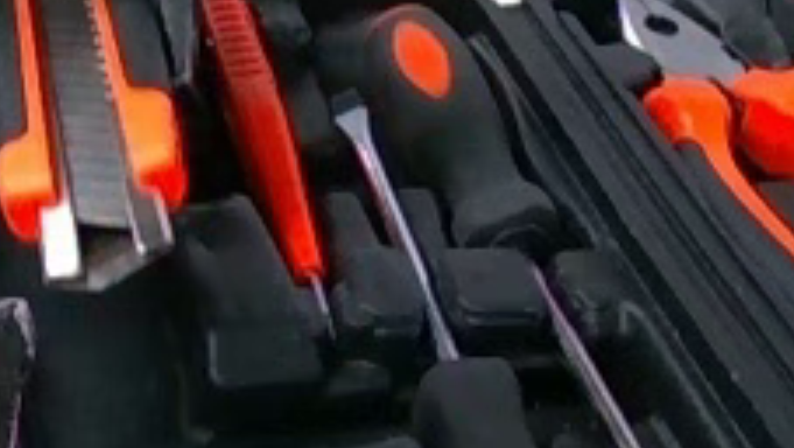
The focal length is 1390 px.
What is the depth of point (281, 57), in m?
0.327
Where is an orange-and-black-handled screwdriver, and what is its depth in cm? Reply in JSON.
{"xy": [428, 99], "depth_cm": 30.5}
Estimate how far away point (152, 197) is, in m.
0.226
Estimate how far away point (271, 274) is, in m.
0.256
